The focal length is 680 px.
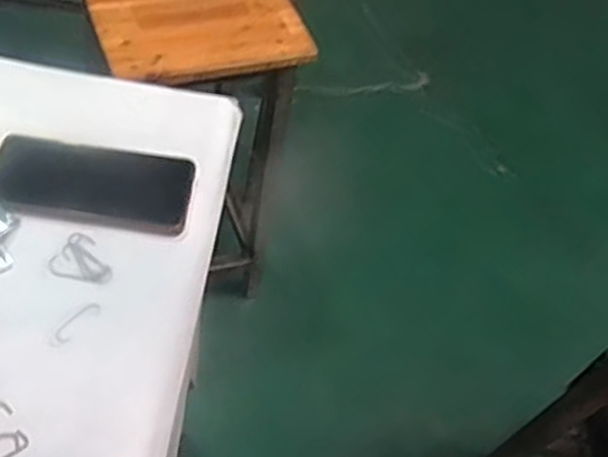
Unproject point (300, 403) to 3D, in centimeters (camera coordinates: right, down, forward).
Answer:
(-0.8, 33.0, 127.1)

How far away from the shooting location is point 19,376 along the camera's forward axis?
1.465 ft

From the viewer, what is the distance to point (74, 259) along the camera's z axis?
0.519 metres

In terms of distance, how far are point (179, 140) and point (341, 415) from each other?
0.825 m

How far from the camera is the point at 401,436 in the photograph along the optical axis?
129.9cm

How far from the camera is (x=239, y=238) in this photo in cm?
143.7

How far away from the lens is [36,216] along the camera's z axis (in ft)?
1.756

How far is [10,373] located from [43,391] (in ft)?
0.095

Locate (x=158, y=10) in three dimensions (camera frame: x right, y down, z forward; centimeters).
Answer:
(-21.8, -31.5, 102.6)

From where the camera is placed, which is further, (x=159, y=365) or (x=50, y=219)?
(x=50, y=219)

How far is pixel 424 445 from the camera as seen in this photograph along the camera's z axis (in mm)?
1300

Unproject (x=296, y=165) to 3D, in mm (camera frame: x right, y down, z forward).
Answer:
(-25, -135, 1570)

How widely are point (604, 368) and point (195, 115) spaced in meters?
0.654

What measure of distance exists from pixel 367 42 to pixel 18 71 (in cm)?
184.0

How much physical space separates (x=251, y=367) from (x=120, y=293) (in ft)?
2.640

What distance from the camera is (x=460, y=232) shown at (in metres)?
1.703

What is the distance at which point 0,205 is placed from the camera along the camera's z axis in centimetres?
53.1

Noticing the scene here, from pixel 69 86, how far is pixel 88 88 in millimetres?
18

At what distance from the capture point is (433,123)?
6.575 feet
